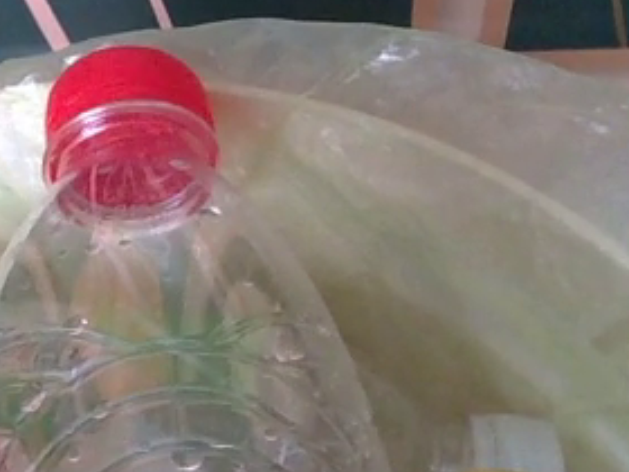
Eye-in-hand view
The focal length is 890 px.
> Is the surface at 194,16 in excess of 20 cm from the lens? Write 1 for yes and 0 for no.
1
